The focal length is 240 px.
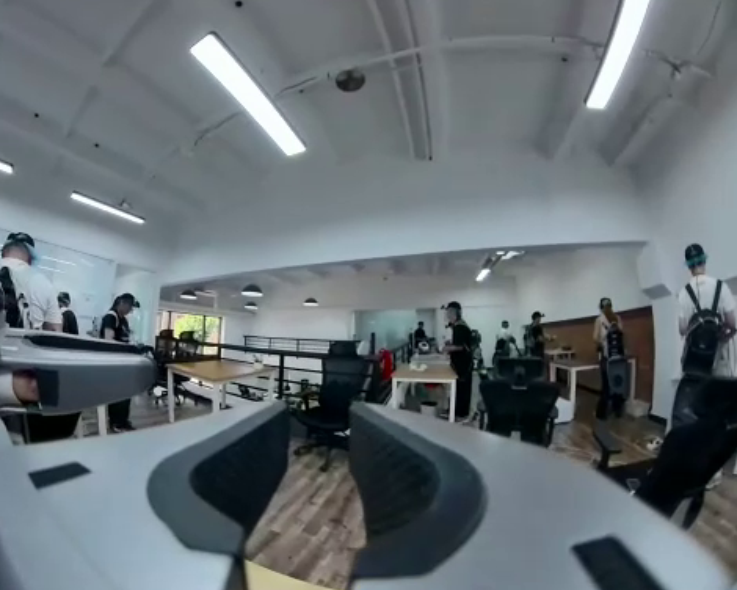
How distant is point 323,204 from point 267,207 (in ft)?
3.404

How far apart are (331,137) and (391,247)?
1.648 meters

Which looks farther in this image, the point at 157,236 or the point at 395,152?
the point at 157,236

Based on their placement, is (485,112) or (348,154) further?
(348,154)

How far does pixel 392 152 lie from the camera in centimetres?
303.9

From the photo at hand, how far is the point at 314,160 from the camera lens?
3.123 m

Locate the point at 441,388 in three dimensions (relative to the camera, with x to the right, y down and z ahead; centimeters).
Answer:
(179.4, 223.3, 554.0)

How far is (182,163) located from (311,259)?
8.754 feet

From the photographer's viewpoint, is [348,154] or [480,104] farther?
[348,154]

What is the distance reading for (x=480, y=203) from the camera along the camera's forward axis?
2713mm

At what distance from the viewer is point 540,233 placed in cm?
248.5

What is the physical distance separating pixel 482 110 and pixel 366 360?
3.133m

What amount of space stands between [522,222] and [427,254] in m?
1.217

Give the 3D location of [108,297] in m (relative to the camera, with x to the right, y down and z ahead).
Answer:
(-4.977, 0.105, 2.923)

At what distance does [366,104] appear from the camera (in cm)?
222.1

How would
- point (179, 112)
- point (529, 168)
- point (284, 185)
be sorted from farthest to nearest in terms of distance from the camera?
point (284, 185) → point (529, 168) → point (179, 112)

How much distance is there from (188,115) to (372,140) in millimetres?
2415

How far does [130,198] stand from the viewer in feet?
9.817

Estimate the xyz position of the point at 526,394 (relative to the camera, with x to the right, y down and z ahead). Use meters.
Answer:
(1.049, 0.646, 1.399)

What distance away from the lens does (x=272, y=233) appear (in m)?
3.356

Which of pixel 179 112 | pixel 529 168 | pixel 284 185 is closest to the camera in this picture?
pixel 179 112

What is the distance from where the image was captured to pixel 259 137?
100.20 inches

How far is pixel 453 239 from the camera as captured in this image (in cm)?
271.5
